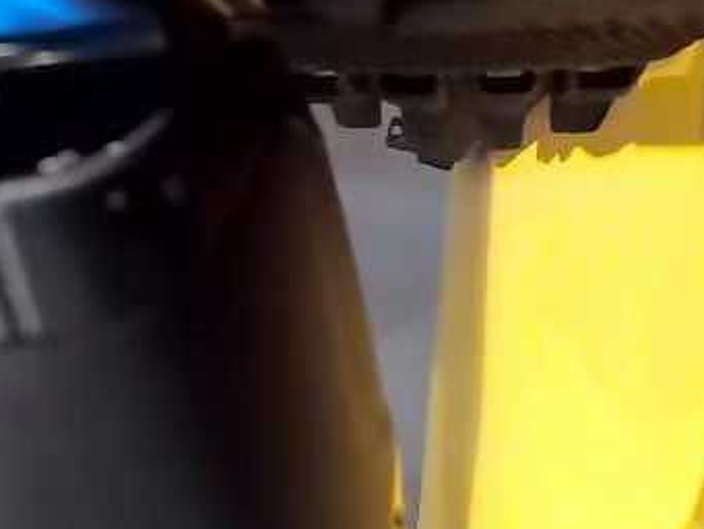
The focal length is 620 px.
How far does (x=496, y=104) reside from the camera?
109 millimetres

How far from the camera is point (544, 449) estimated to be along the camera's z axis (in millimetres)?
157

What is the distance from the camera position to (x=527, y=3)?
0.180 feet

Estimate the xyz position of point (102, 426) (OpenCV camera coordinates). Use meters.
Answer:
(-0.018, 0.012, 0.050)

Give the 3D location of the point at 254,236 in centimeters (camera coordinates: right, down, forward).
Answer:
(-0.9, -0.2, 5.7)

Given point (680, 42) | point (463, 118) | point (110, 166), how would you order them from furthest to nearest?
point (463, 118) → point (680, 42) → point (110, 166)

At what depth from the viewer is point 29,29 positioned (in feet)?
0.17

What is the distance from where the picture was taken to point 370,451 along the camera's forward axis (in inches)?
3.13

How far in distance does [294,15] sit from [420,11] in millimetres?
12

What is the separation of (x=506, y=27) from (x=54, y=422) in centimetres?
5.3

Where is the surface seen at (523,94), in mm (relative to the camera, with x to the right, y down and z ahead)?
(31, -30, 106)

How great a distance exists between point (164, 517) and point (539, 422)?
0.12 meters

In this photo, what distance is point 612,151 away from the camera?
155mm

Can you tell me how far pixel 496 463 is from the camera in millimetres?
163

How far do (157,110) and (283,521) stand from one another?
0.131 ft

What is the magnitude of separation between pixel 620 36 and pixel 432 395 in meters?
0.12

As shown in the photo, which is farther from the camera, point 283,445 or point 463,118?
point 463,118

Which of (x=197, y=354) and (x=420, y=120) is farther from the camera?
(x=420, y=120)

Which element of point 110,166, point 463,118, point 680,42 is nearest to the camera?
point 110,166

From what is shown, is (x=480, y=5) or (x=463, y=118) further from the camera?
(x=463, y=118)

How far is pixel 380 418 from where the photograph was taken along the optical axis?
8.5 cm

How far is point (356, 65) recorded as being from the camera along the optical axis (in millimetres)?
70
